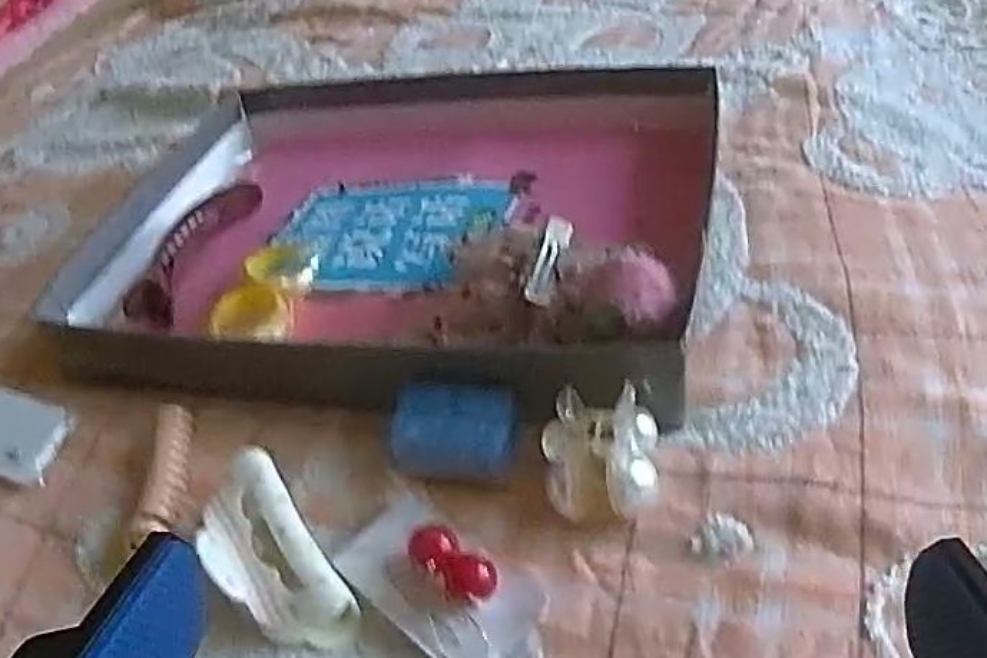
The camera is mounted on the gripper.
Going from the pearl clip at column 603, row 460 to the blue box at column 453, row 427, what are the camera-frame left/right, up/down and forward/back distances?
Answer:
Left 0.051 m, then up 0.009 m, then forward 0.016 m
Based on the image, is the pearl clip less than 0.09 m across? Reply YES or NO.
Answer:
YES
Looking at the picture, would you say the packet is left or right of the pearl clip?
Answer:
Left
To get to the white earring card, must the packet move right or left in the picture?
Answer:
Left
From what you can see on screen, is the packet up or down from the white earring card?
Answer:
Down
